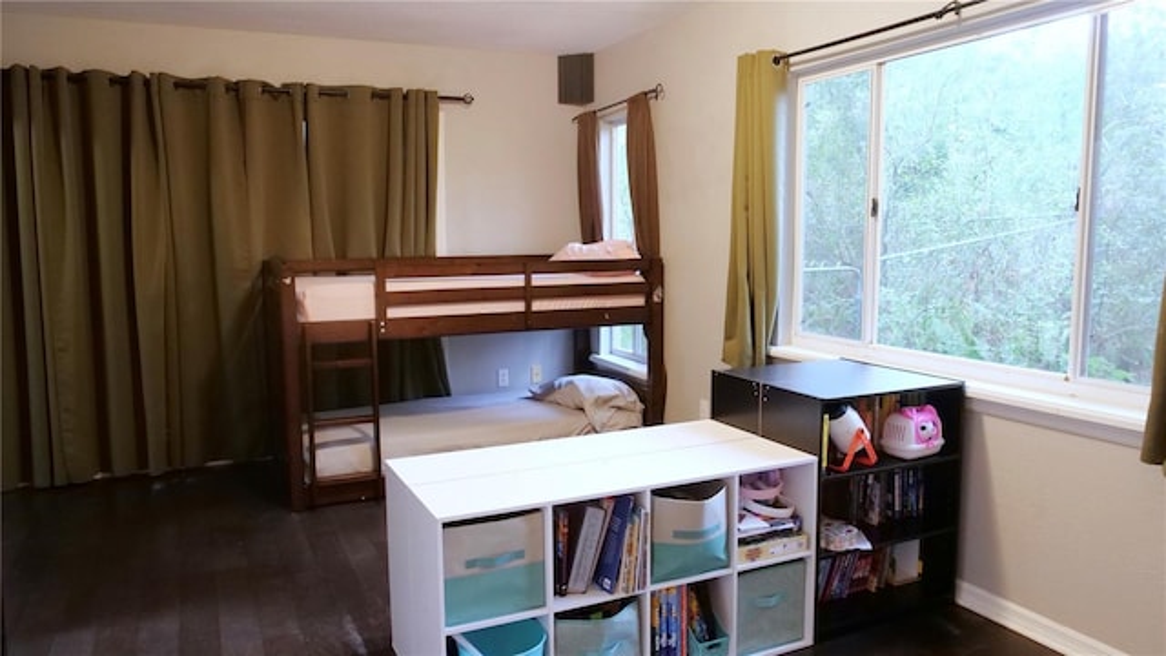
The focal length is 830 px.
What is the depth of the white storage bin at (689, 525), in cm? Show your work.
Opposite edges: (689, 484), (689, 576)
True size ≈ 25.6 cm
Size in the image = 576 - 484 = 92 px
Depth = focal length × true size / size in the image = 830 × 25.6 / 92 = 231.0 cm
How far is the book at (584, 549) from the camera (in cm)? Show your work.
Opposite edges: (598, 506), (577, 593)
True size ≈ 24.0 cm
Size in the image = √((598 - 577)² + (593 - 506)²) = 89 px
Depth = focal length × true size / size in the image = 830 × 24.0 / 89 = 223.8 cm
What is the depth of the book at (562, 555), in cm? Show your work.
Opposite edges: (561, 506), (562, 594)
True size ≈ 23.3 cm
Size in the image = √((562 - 561)² + (594 - 506)²) = 88 px
Depth = focal length × true size / size in the image = 830 × 23.3 / 88 = 219.8 cm
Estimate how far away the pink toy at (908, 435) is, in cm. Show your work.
Opposite edges: (879, 439), (944, 439)
True size ≈ 20.6 cm
Size in the image = 944 - 879 = 65 px
Depth = focal length × true size / size in the image = 830 × 20.6 / 65 = 263.0 cm
